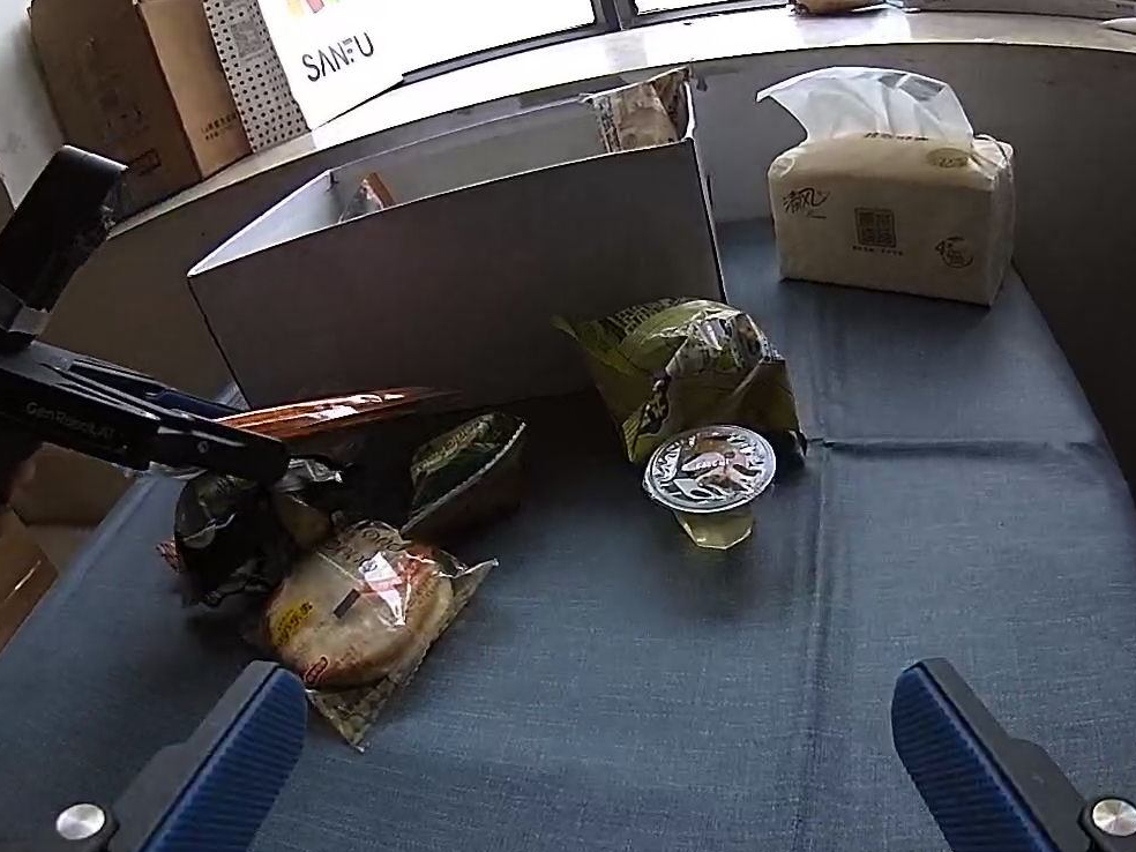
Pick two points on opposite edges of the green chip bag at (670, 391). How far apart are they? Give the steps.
True size ≈ 7.6 cm
Endpoints: (606, 406), (785, 367)
Size in the image = sqrt((785 - 606)^2 + (406 - 367)^2) = 183 px
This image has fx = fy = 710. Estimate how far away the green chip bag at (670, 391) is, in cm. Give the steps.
Distance = focal length * true size / size in the image = 710 * 7.6 / 183 = 29.5 cm
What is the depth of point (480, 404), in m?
0.385
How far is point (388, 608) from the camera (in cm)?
25.1
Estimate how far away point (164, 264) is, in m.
0.705
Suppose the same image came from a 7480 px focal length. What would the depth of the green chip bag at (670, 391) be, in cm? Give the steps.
Distance = focal length * true size / size in the image = 7480 * 7.6 / 183 = 310.6 cm
